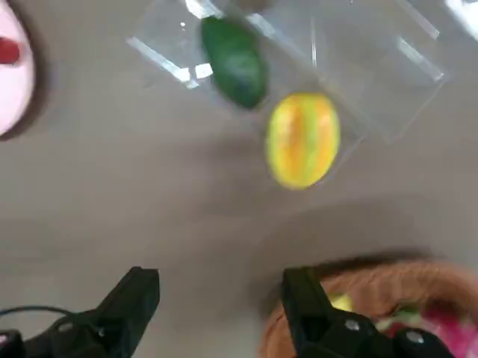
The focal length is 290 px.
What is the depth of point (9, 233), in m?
0.404
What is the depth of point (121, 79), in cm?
35.3
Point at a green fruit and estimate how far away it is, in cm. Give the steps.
Position in the image: (235, 62)
Endpoints: (221, 18), (252, 108)
Size in the image = sqrt((252 - 221)^2 + (108 - 18)^2) = 95 px
Physical size ≈ 9.1 cm
Distance from the camera = focal length * physical size / size in the image = 290 * 9.1 / 95 = 27.8 cm
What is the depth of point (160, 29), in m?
0.339
